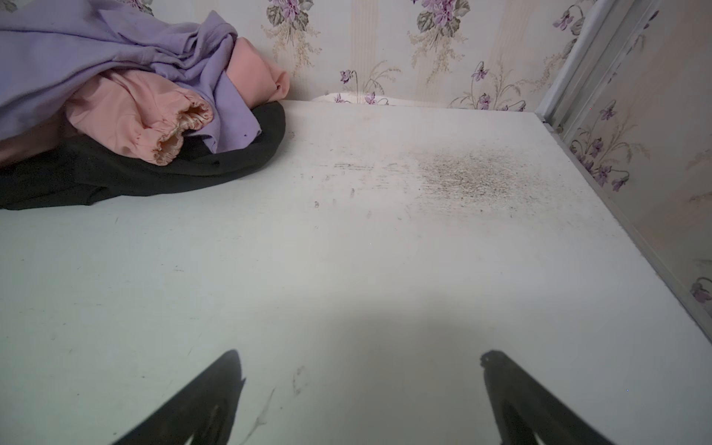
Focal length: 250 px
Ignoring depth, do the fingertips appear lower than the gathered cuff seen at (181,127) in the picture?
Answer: Yes
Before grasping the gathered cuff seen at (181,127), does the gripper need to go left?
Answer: Yes
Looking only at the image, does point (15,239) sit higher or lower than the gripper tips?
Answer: Higher
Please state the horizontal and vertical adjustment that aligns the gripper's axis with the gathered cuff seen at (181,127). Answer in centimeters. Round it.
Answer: 17 centimeters left, 5 centimeters up
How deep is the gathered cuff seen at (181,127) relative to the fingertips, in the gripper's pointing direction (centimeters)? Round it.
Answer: 19 centimeters
